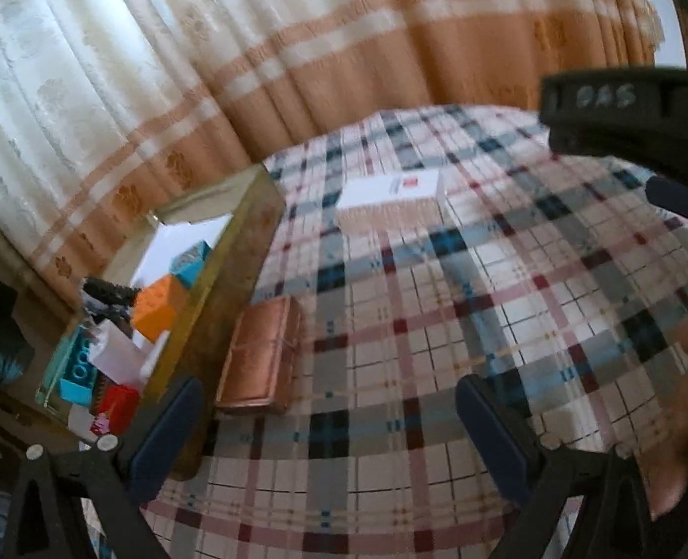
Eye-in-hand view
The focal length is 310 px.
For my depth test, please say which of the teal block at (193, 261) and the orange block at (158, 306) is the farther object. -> The teal block
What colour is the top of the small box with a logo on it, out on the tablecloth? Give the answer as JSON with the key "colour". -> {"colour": "white"}
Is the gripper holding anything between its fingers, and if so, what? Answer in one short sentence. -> No, the gripper's fingers are open and not holding anything.
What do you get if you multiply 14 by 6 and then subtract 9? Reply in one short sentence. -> You get 75.
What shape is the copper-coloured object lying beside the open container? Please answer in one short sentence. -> It is rectangular, with slightly rounded corners.
